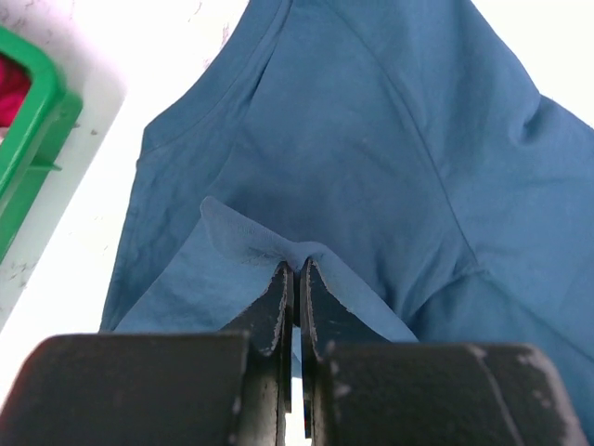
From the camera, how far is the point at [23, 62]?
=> 19 centimeters
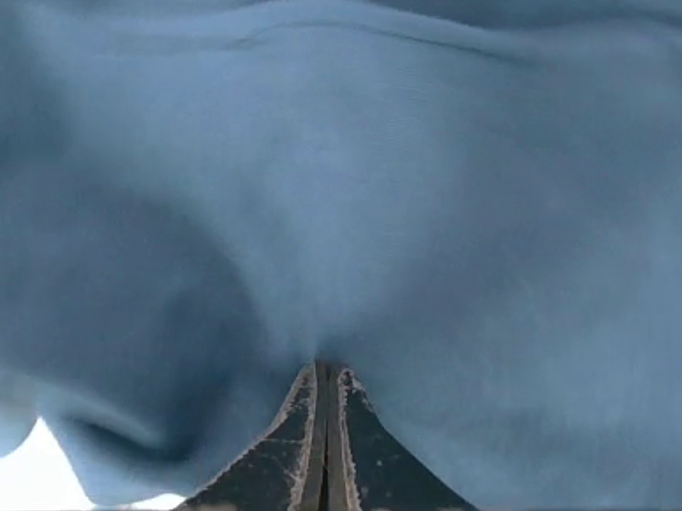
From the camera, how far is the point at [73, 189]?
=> 15 centimeters
